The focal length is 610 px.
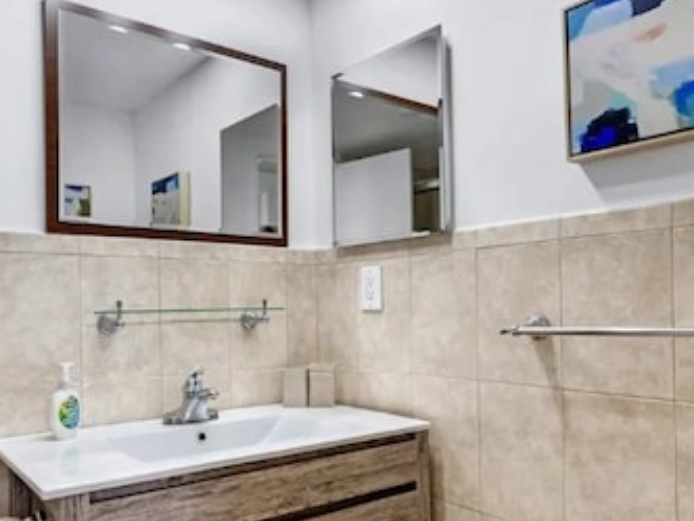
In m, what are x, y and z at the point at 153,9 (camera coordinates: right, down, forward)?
(-0.58, -0.74, 1.79)

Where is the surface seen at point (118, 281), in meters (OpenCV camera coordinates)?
(-0.63, 0.06, 1.60)

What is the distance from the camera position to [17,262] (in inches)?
56.6

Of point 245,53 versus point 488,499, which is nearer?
point 488,499

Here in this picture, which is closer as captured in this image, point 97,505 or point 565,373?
point 97,505

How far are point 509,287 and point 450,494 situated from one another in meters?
0.58

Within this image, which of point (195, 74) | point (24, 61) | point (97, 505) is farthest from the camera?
point (195, 74)

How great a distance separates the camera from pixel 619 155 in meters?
1.38

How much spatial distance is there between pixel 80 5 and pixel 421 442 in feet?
4.90

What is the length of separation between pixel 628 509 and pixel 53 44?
176 cm

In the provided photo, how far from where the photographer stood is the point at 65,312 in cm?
150

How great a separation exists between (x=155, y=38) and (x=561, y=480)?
5.21ft

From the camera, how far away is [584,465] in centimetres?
138

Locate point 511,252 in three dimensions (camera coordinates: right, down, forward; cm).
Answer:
(39, -2, 155)

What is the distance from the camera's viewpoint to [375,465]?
1.49m

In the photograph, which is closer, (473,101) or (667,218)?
(667,218)

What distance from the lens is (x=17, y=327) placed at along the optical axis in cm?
142

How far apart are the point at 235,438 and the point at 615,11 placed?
1365 mm

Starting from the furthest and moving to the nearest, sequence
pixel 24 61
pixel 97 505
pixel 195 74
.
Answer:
pixel 195 74 → pixel 24 61 → pixel 97 505

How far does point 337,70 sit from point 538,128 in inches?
31.5

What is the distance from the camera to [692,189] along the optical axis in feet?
4.21

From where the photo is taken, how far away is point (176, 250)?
174 cm

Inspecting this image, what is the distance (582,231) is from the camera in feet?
4.68
